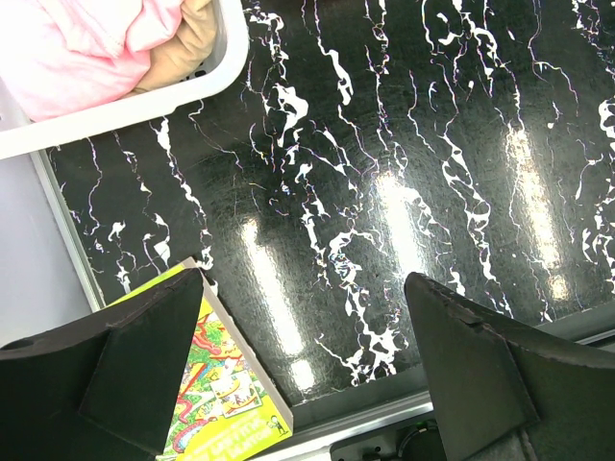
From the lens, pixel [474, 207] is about 0.373 meters away.
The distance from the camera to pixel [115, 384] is 0.082 meters.
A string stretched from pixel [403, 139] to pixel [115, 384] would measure 0.336 meters.
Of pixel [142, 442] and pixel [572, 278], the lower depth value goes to pixel [142, 442].
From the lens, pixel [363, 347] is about 0.384 meters away.
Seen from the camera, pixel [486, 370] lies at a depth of 0.085 meters.
